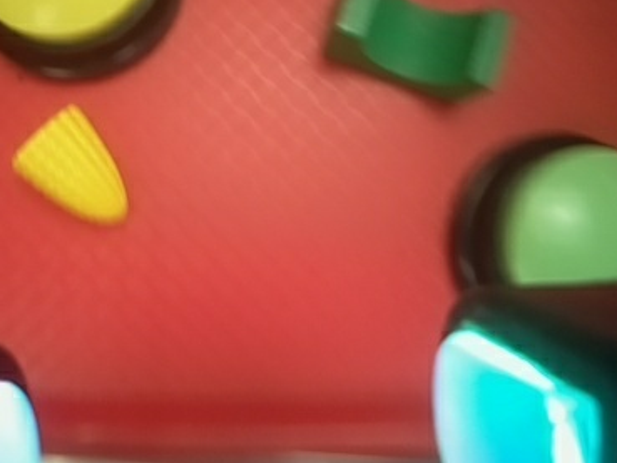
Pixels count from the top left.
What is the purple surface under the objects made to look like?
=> The surface isn't purple; it is red with a faint textured pattern.
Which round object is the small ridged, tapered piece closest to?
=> the yellow button
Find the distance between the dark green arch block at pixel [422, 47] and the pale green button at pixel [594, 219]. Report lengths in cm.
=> About 8.5 centimetres.
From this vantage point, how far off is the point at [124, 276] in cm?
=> It's about 20.6 centimetres away.
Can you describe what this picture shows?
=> A close view of a red surface holding a small yellow corn-like piece, a dark green curved block, and yellow and green round buttons with black rims, with glowing cyan gripper tips at the bottom edge.
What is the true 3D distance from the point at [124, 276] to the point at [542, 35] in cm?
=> That's roughly 19.6 centimetres.
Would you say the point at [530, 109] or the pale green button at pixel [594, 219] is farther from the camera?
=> The point at [530, 109] is the more distant one.
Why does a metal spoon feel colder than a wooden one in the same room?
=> Metal conducts heat away from your hand faster than wood does.
